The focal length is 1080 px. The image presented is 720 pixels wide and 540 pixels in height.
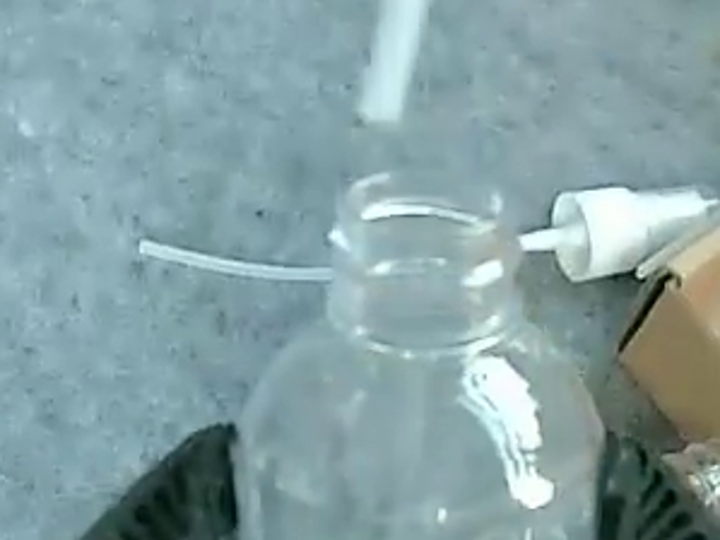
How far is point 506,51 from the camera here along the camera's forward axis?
0.321 metres

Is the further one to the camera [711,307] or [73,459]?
[711,307]

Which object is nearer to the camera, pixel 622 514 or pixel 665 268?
pixel 622 514

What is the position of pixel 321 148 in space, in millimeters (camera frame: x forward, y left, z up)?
(297, 10, 33)

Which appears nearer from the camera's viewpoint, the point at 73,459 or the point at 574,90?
the point at 73,459

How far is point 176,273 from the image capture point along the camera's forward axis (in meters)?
0.274

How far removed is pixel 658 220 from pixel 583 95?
0.187 feet

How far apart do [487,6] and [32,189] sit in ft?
0.469

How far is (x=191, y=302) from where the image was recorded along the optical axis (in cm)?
27.1

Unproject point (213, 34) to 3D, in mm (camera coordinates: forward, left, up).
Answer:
(314, 42, 67)

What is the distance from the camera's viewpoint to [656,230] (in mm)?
275

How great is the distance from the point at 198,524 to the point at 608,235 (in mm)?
182

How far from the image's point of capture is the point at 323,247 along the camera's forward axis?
0.282 metres

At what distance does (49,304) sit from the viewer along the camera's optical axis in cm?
26.7

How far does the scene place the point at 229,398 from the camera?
0.849 ft

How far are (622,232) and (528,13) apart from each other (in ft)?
0.301

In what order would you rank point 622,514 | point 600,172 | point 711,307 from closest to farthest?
point 622,514
point 711,307
point 600,172

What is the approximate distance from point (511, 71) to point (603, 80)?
0.028 metres

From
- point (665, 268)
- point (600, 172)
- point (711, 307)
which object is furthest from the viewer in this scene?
point (600, 172)

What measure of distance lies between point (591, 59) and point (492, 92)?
0.035 meters

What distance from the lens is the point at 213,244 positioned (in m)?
0.279

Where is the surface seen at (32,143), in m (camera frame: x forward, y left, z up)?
(0.290, 0.084, 0.033)

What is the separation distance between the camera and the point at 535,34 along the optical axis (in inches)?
12.81
